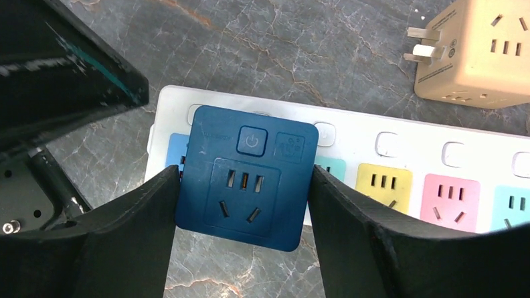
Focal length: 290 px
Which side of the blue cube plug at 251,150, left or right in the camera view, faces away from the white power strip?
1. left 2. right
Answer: 1.
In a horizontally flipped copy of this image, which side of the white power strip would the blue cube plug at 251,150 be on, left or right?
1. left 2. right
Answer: 2.
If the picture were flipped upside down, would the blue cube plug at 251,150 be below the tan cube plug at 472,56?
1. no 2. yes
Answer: 1.
